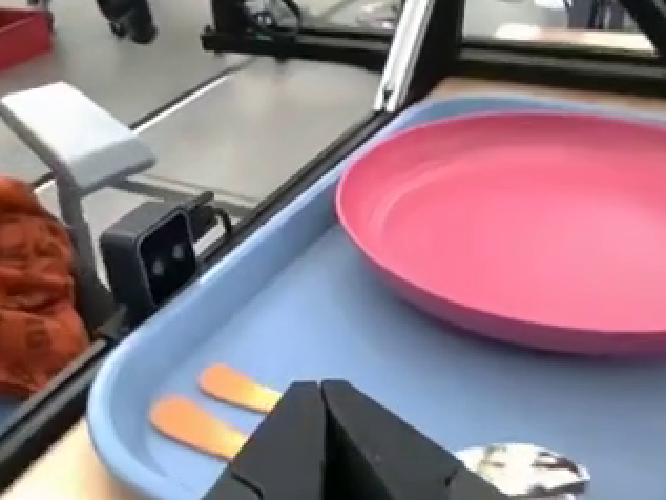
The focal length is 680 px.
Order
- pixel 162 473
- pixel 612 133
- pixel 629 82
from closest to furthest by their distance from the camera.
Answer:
pixel 162 473, pixel 612 133, pixel 629 82

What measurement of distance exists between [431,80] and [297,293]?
0.368 m

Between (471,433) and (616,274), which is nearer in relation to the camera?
(471,433)

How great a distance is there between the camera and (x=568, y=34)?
70.6cm

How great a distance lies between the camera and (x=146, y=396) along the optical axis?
0.297 metres

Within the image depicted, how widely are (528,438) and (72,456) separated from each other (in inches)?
7.77

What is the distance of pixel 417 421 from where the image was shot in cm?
30.3

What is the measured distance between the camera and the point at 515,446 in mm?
276

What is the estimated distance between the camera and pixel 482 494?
0.070 metres

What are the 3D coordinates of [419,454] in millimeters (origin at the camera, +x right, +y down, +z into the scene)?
(10, 24, 80)

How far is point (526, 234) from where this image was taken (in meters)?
0.419

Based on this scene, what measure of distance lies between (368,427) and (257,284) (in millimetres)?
296

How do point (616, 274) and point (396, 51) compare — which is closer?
point (616, 274)

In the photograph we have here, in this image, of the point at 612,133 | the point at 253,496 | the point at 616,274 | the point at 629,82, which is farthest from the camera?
the point at 629,82

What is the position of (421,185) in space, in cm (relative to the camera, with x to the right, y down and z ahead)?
(5.6, -4.1, 45.8)

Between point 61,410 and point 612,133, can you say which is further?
point 612,133

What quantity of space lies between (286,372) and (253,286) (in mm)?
66

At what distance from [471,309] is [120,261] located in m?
0.167

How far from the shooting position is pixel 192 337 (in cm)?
33.1

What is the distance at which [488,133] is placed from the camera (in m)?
0.498

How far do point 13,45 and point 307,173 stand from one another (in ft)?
11.364

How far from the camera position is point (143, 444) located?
0.280m

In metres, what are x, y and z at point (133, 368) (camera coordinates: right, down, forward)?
(-0.089, 0.053, 0.295)
